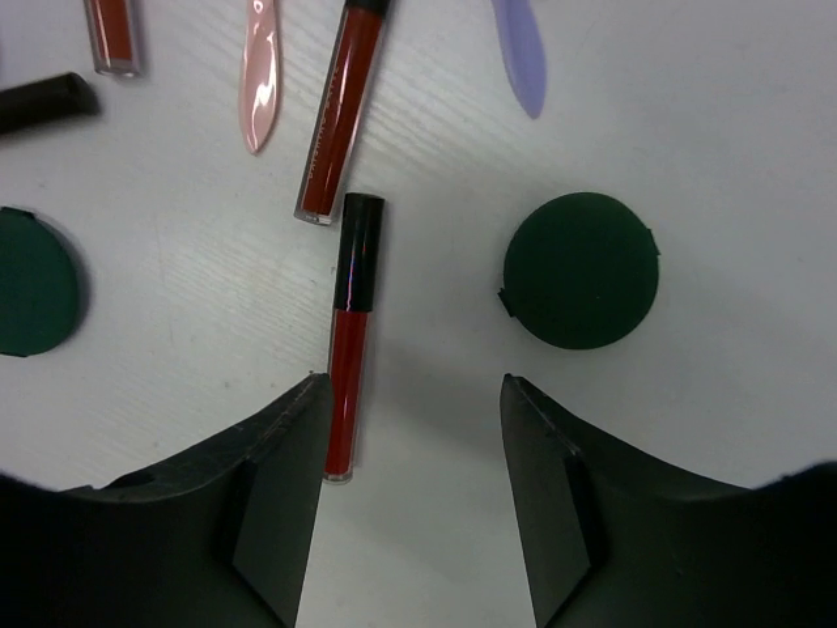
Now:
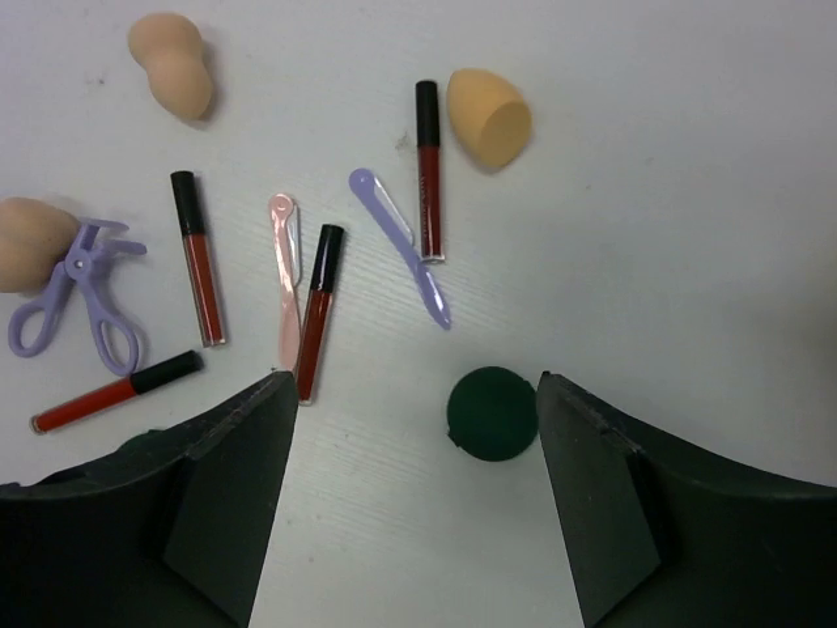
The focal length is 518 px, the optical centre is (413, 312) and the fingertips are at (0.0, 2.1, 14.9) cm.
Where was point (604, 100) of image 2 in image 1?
out of view
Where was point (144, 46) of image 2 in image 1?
out of view
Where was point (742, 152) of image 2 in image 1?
out of view
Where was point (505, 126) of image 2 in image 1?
out of view
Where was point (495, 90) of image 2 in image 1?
out of view
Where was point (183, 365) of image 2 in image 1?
[58, 98]
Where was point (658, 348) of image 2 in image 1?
out of view
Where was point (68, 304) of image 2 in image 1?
out of view
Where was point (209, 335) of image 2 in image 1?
[107, 48]
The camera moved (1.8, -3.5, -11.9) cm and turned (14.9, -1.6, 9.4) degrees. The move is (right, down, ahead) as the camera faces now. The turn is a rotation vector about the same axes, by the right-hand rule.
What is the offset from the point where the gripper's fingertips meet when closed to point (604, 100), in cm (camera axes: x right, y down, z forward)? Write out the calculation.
In image 1: out of view, so can't triangulate
Depth ≈ 29.8 cm
Right of the camera ≈ 11.1 cm
Down from the camera ≈ -12.3 cm
Offset = (right, down, depth) - fingertips = (11.1, -12.3, 29.8) - (0.0, 2.1, 14.9) = (11.1, -14.4, 14.9) cm
Between the fingers? no
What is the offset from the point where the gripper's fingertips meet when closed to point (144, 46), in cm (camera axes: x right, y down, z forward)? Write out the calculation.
In image 1: out of view, so can't triangulate
Depth ≈ 27.5 cm
Right of the camera ≈ -14.5 cm
Down from the camera ≈ -14.3 cm
Offset = (right, down, depth) - fingertips = (-14.5, -14.3, 27.5) - (0.0, 2.1, 14.9) = (-14.5, -16.4, 12.6) cm
Between the fingers? no
